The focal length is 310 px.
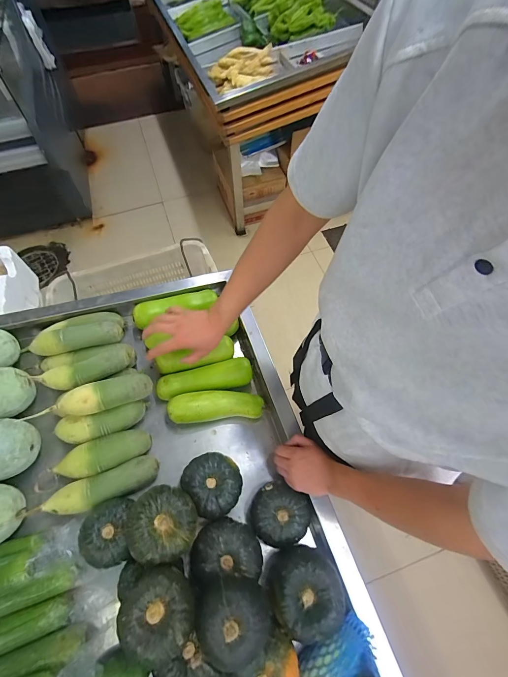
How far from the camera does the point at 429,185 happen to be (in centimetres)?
23.8

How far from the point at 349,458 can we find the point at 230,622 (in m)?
0.295

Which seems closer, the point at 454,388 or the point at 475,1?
the point at 475,1

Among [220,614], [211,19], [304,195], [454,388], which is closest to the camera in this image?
[454,388]

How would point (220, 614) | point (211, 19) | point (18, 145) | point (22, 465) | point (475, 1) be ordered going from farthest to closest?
point (211, 19) > point (18, 145) > point (22, 465) > point (220, 614) > point (475, 1)

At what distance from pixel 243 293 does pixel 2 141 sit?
5.591 ft

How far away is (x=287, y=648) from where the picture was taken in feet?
1.536

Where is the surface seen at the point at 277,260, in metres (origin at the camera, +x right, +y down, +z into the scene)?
(0.038, -0.123, 0.486)

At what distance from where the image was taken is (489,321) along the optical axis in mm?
229

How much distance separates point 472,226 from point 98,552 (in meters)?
0.665

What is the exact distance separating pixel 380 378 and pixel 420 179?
0.720ft

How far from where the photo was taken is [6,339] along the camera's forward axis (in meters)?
0.661

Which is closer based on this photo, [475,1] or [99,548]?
[475,1]

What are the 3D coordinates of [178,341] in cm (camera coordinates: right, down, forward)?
(-14.1, 0.6, 57.4)

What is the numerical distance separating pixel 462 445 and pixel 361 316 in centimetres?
18.0

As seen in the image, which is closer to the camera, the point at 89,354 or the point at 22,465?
the point at 22,465

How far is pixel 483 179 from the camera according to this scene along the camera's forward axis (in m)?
0.211

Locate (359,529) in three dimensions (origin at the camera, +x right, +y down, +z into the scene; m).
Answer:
(0.446, 0.810, 1.311)

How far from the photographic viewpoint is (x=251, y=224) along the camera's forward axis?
2.037 meters

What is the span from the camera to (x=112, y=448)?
1.977 ft

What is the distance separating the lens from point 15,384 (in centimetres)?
61.1

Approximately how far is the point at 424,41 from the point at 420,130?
0.178 feet

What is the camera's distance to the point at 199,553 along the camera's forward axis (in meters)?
0.526
